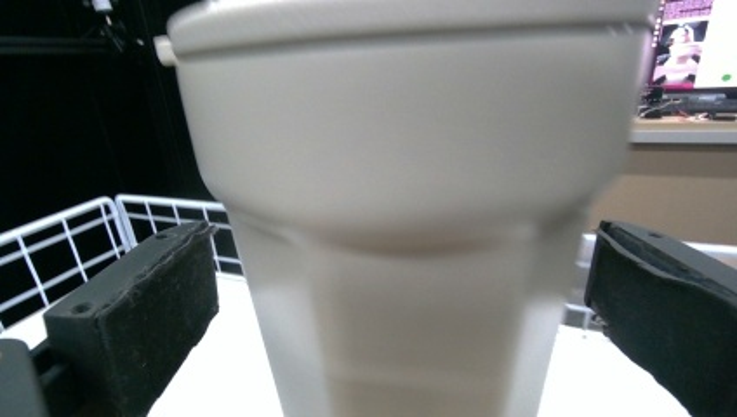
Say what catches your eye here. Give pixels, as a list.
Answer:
- cup (409,174)

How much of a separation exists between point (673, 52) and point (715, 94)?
0.208 meters

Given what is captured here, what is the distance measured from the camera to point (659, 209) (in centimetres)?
129.8

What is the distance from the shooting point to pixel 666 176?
4.112ft

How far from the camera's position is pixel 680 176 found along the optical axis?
4.073ft

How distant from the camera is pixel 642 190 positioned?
4.236ft

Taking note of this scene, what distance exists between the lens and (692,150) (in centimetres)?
120.3

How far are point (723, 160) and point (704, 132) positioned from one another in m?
0.138

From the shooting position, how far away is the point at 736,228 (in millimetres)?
1258

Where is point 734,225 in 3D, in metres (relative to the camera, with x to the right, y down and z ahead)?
(1.223, 0.057, 1.254)

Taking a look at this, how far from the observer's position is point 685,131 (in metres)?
1.160

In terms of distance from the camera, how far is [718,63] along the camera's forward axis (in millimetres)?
1329

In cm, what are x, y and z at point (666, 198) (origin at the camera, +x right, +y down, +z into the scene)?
(102.1, -3.1, 128.1)
